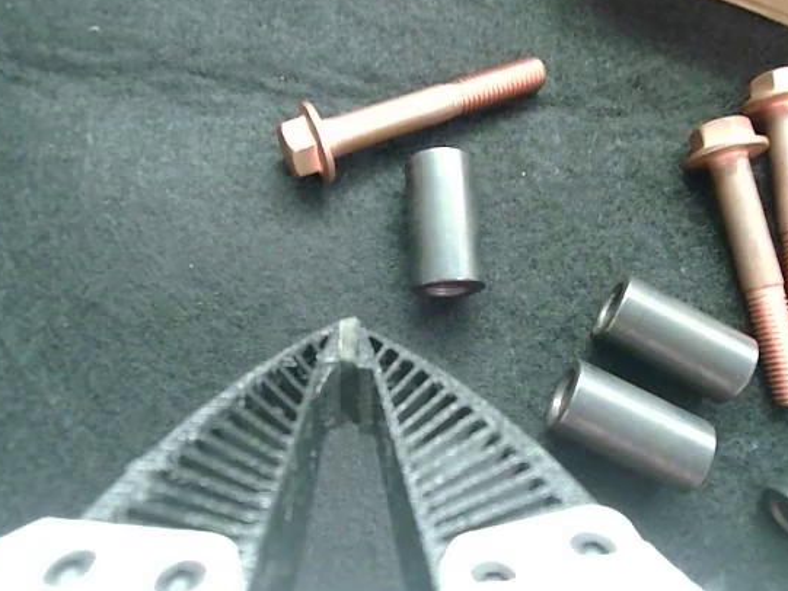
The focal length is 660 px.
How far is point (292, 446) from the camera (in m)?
0.10
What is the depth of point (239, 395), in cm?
11.0
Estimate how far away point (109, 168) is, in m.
0.17
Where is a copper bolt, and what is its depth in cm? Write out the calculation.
Position in the image: (724, 143)
Edges: (720, 118), (770, 390)
Size in the image = sqrt((770 - 720)^2 + (390 - 118)^2) = 277 px
Physical size ≈ 7.3 cm
Distance from the camera = focal length * physical size / size in the image = 660 * 7.3 / 277 = 17.4 cm
